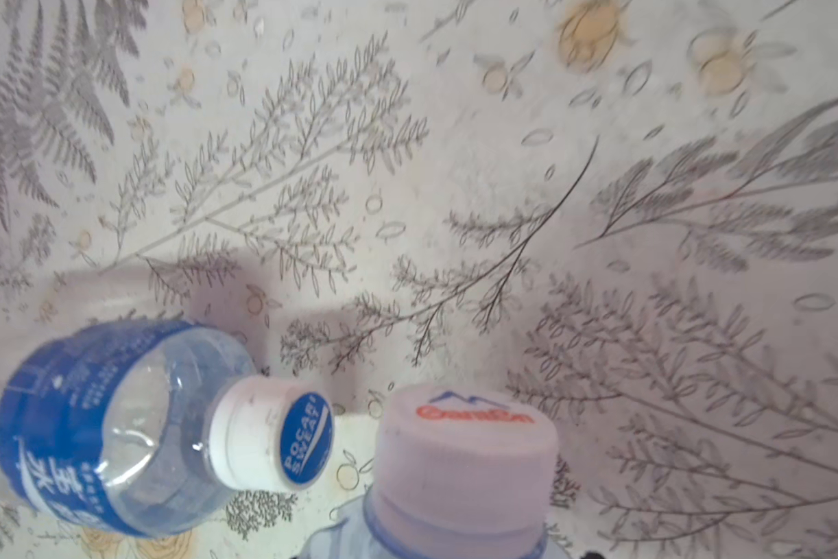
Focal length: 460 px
**Please tell me the depth of the blue-labelled bottle at pixel (x=123, y=423) as seen from the camera.**
~4.9 in.

**Can you estimate how wide the white cap at pixel (x=270, y=423) actually is?**
~1.4 in.

**So how far away from us is the white cap at pixel (x=270, y=423) in this picture?**
~4.9 in.

